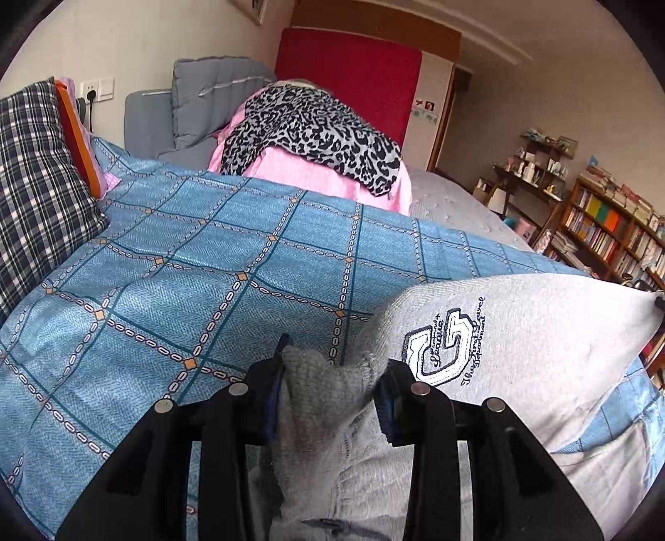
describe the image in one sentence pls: A two-jawed gripper is working with a garment over a patterned bed, with a sofa and shelves full of books further back in the room.
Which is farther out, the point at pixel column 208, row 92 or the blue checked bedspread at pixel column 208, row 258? Of the point at pixel column 208, row 92 and the blue checked bedspread at pixel column 208, row 258, the one farther from the camera is the point at pixel column 208, row 92.
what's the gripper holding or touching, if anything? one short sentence It's gripping a piece of grey clothing with a printed logo.
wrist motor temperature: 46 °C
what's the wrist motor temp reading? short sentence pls The wrist motor temperature reads 46 °C.
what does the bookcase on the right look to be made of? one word Wood
